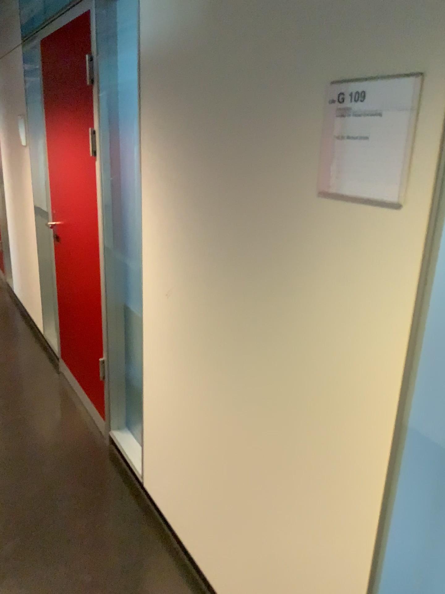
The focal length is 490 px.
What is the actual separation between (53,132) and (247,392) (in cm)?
225

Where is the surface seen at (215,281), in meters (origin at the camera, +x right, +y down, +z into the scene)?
(-0.02, -0.03, 1.45)

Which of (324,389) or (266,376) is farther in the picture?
(266,376)

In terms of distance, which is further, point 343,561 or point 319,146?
point 343,561

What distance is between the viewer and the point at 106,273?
2.44 m

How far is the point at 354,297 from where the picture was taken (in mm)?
989

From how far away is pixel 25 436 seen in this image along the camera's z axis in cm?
267

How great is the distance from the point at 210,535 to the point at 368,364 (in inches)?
42.2

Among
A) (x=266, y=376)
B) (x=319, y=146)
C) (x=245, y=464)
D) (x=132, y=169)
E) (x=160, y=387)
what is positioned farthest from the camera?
(x=132, y=169)

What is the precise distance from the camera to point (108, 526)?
2.08 m

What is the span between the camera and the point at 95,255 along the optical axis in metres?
2.47

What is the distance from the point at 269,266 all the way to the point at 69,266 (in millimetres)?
1828

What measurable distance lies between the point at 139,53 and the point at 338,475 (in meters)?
1.50

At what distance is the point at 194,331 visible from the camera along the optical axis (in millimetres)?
1604

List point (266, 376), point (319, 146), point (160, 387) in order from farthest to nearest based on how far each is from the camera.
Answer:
point (160, 387), point (266, 376), point (319, 146)

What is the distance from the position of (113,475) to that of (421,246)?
6.70 ft

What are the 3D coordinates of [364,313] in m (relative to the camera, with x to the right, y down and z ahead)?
(0.28, 0.05, 0.97)

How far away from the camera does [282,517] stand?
4.27ft

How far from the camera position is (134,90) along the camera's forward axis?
2055 millimetres

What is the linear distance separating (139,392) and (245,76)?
5.42ft

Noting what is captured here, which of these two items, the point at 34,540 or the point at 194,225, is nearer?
the point at 194,225

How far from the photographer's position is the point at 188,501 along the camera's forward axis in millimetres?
1847

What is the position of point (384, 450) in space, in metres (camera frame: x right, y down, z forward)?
(0.32, 0.32, 0.97)
